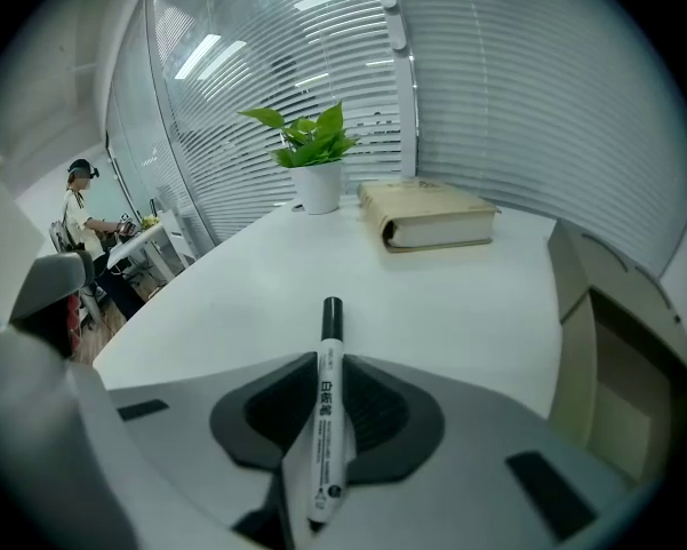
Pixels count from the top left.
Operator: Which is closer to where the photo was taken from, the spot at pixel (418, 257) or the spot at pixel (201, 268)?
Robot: the spot at pixel (418, 257)
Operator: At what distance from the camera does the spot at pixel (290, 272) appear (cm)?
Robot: 19.8 cm
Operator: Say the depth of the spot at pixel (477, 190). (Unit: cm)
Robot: 31.6 cm
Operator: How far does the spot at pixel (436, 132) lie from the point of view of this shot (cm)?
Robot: 27.8 cm
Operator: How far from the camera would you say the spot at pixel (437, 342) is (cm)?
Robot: 11.2 cm
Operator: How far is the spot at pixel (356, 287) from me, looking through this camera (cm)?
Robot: 16.6 cm
